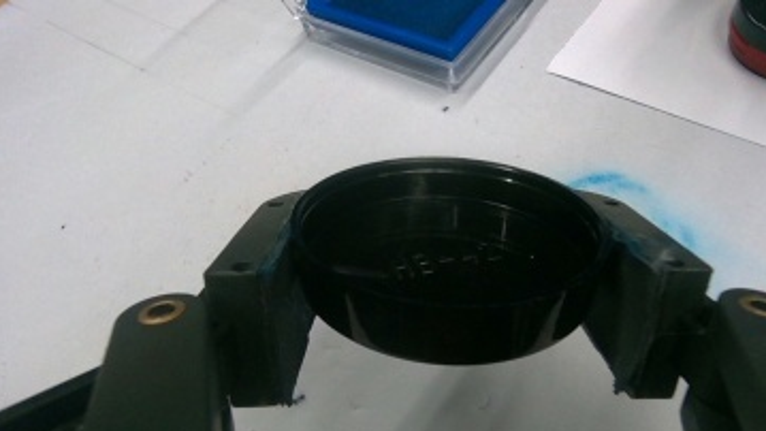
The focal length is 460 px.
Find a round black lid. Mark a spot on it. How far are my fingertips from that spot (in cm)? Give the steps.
Where the fingertips would meet: pixel (436, 236), depth: about 10.8 cm
Round black lid: pixel (449, 257), depth: about 10.1 cm
Forward = object depth - fingertip depth = 10.1 - 10.8 = -0.7 cm
Right of the fingertips: about 0.2 cm
Down from the fingertips: about 0.5 cm
Total distance = sqrt(forward^2 + right^2 + down^2) = sqrt((-0.7)^2 + 0.2^2 + 0.5^2) = 0.9 cm
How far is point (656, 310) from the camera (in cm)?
7.7
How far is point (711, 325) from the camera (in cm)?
7.4
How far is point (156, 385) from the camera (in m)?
0.059
